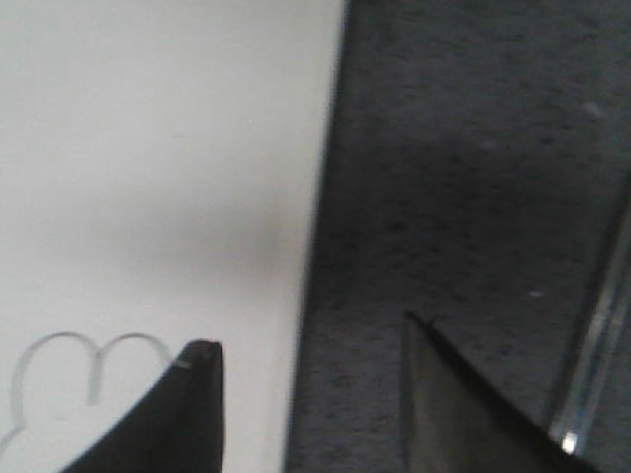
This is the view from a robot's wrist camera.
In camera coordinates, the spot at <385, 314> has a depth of 229 millimeters.
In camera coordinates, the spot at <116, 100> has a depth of 211 millimeters.
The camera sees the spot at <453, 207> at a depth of 229 millimeters.
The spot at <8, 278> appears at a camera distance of 212 millimeters.
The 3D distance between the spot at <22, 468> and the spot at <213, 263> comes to 88 millimeters.
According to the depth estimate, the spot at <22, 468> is 218 millimeters from the camera.
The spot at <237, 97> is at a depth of 215 millimeters.
